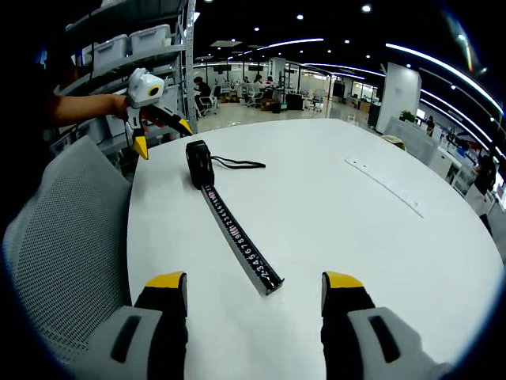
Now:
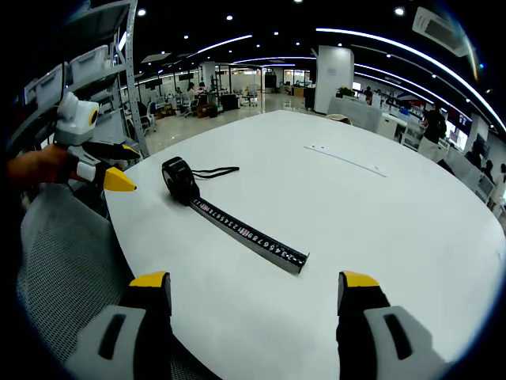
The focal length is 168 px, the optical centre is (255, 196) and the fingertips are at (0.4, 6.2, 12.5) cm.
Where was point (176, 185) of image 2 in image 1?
[192, 167]
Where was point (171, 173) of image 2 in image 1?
[190, 154]
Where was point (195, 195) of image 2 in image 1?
[209, 181]
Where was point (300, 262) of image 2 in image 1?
[271, 284]
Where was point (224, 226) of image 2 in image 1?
[219, 219]
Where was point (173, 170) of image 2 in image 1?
[193, 152]
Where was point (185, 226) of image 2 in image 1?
[190, 208]
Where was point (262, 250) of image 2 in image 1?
[241, 256]
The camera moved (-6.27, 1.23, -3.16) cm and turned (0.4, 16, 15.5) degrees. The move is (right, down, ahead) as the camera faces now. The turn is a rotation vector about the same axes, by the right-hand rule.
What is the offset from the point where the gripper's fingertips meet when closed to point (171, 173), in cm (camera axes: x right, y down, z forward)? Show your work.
Same point in image 1: (190, 154)
Lens distortion: small
With the camera's turn undone = (190, 154) rotated by (-0.4, -16, -15.5) degrees = (117, 177)
Shift in x = 117 − 171 = -54 px
Pixels from centre = 117 − 255 = -138 px
Depth = (focal length × move right − pixels from centre × move ahead) ÷ shift = (168 × (-6.27) − (-138) × (-3.16)) ÷ (-54) = (-1053.36 − 436.08) ÷ (-54) = -1489.44 ÷ (-54) = 27.6 cm
Right of the camera ≈ -15.4 cm
Down from the camera ≈ -4.1 cm
Offset = (right, down, depth) − fingertips = (-15.4, -4.1, 27.6) − (0.4, 6.2, 12.5) = (-15.8, -10.3, 15.1) cm
Between the fingers? no
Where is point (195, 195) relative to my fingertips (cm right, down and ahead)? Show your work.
Same point in image 1: (209, 181)
Lens distortion: small
With the camera's turn undone = (209, 181) rotated by (-0.4, -16, -15.5) degrees = (151, 202)
Shift in x = 151 − 195 = -44 px
Pixels from centre = 151 − 255 = -104 px
Depth = (focal length × move right − pixels from centre × move ahead) ÷ shift = (168 × (-6.27) − (-104) × (-3.16)) ÷ (-44) = (-1053.36 − 328.64) ÷ (-44) = -1382 ÷ (-44) = 31.4 cm
Right of the camera ≈ -11.8 cm
Down from the camera ≈ -0.2 cm
Offset = (right, down, depth) − fingertips = (-11.8, -0.2, 31.4) − (0.4, 6.2, 12.5) = (-12.2, -6.4, 18.9) cm
Between the fingers? no
